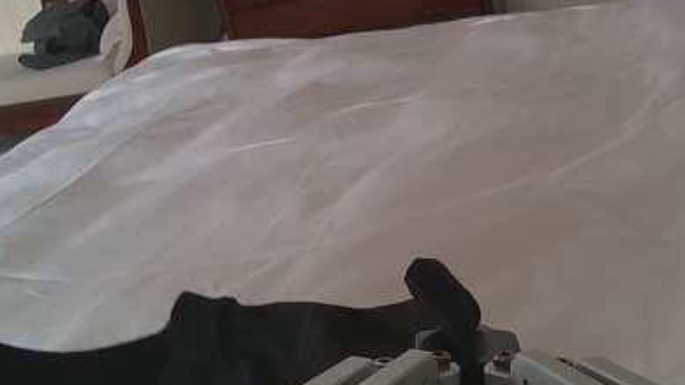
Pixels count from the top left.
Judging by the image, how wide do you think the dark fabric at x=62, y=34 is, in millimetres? 373 millimetres.
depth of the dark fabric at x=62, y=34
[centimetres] 302.2 centimetres.
